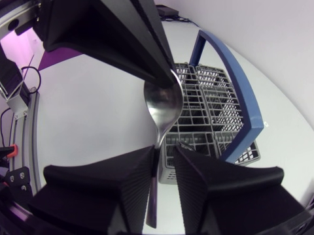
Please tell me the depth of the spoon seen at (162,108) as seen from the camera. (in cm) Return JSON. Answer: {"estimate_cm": 10.6}
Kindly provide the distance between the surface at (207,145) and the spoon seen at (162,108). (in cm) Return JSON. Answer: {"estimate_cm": 11.3}
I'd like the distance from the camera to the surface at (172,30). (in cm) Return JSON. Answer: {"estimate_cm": 70.0}
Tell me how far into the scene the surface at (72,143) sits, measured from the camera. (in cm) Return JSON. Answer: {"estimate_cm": 30.4}
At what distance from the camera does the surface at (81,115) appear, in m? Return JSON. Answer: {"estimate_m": 0.351}
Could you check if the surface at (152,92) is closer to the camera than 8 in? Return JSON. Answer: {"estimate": true}
